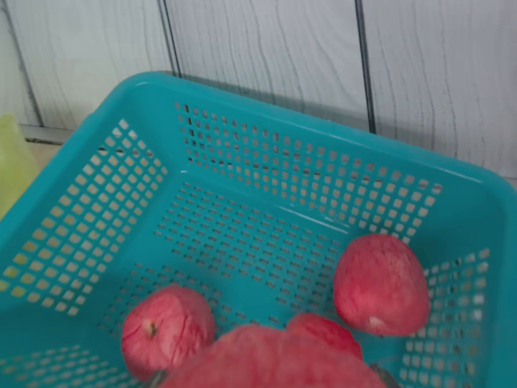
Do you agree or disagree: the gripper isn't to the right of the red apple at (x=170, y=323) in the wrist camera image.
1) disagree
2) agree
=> 1
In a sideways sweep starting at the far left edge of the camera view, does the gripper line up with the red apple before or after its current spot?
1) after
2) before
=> 2
